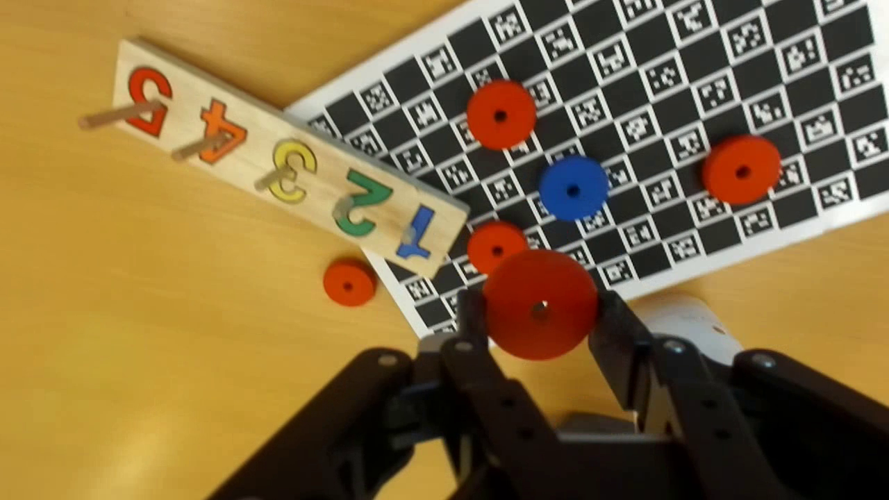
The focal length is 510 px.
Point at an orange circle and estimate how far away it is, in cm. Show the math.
Position in the image: (535, 285)
Endpoints: (540, 249), (540, 360)
Span in pixels = 360 − 249 = 111 px
Physical span ≈ 3.6 cm
Distance = focal length × physical span ÷ span in pixels = 510 × 3.6 ÷ 111 = 16.5 cm
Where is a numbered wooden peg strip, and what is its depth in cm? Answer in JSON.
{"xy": [257, 142], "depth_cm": 29.3}
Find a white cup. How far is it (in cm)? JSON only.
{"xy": [684, 320], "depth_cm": 30.8}
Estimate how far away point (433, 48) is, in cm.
26.9
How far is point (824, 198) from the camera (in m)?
0.277
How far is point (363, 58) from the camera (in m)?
0.282
